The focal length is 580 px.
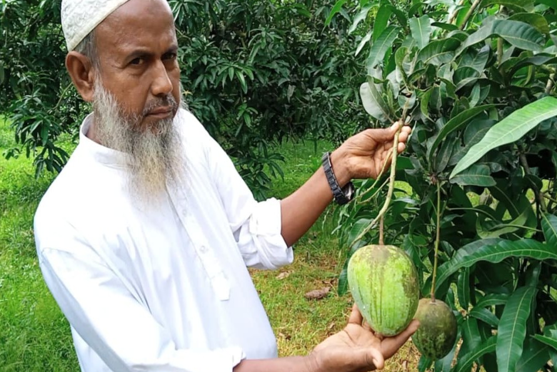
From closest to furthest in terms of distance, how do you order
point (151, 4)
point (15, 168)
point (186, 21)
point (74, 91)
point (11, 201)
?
point (151, 4) → point (186, 21) → point (74, 91) → point (11, 201) → point (15, 168)

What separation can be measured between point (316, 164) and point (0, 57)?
3.27 meters

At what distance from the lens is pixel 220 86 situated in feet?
12.2

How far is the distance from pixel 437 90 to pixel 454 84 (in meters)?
0.03

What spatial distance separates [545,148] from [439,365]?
0.50 meters

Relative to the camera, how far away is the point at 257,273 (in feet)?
12.5

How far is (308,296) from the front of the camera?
339cm

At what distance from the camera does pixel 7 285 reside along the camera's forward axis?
3.45m

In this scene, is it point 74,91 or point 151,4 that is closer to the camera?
point 151,4

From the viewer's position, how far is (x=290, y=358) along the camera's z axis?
1.07m

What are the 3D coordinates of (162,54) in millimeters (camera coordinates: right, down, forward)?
(-250, -282, 1245)

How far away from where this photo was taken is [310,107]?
4.02 meters

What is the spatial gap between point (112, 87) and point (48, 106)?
2749 mm

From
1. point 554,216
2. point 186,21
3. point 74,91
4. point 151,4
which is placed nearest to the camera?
point 554,216

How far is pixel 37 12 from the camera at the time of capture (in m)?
3.62

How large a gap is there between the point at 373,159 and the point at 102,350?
718 mm

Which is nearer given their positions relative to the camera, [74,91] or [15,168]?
[74,91]

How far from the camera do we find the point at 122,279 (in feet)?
3.78

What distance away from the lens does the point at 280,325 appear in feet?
9.94

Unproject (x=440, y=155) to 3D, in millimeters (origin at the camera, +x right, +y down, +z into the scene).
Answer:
(282, -54, 1009)

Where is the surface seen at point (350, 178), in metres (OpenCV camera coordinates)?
(0.17, -0.02, 1.39)

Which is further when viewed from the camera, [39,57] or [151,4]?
[39,57]

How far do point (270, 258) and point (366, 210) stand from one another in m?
0.33
